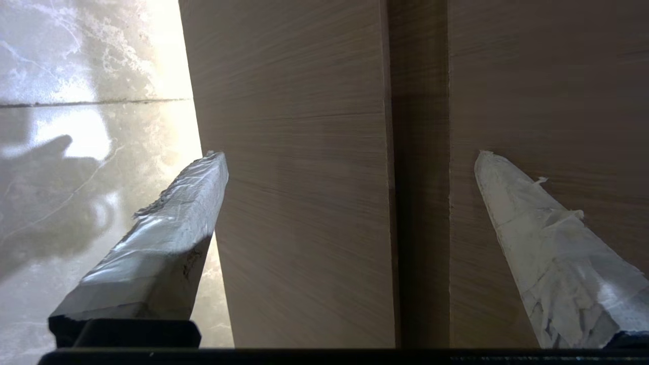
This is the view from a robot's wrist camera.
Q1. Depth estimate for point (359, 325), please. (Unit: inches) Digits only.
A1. 7.5

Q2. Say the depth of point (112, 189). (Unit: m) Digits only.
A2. 0.473

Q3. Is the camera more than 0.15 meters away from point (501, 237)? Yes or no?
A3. no

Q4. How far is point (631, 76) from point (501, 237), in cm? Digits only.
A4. 5.4

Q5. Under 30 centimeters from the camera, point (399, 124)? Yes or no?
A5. yes

